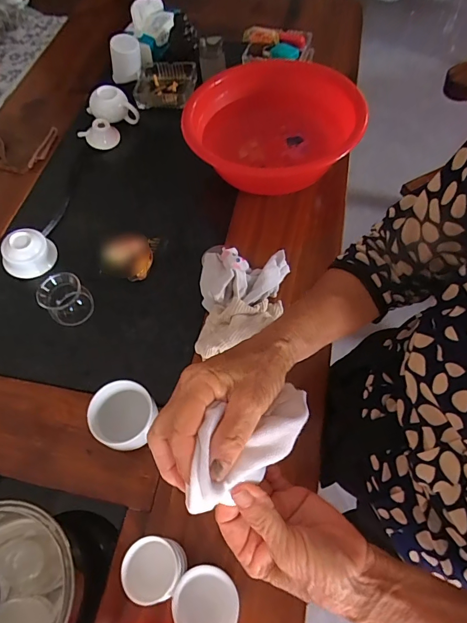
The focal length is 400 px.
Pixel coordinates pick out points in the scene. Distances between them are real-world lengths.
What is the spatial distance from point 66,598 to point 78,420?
0.20 meters

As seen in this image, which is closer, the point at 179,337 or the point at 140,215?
the point at 179,337

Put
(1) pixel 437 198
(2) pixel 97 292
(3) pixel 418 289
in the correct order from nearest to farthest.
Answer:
(1) pixel 437 198
(3) pixel 418 289
(2) pixel 97 292

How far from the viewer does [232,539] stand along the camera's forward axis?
0.914 feet

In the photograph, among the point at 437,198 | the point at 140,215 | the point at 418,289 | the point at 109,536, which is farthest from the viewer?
the point at 140,215

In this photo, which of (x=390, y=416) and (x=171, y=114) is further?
(x=171, y=114)

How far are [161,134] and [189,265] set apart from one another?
369 millimetres

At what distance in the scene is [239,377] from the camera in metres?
0.27

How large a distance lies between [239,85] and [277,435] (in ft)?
2.25

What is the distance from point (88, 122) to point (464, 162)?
76.0 centimetres

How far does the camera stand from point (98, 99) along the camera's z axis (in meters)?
0.78

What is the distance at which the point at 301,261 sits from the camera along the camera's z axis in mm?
622

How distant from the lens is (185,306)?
0.60 meters

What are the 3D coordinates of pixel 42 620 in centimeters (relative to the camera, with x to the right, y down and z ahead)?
(-19.6, 31.7, 40.0)

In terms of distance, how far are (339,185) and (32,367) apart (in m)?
0.57

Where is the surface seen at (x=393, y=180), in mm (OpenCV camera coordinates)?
(716, -583, 1783)

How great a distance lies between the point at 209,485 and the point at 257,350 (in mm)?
98

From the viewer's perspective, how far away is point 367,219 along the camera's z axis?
4.912 feet

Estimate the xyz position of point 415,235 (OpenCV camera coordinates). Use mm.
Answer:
(153, -64, 335)

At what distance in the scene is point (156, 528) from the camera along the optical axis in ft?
1.48

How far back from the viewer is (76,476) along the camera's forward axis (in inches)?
19.22

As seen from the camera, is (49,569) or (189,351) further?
(189,351)

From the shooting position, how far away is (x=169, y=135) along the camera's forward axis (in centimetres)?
83.5
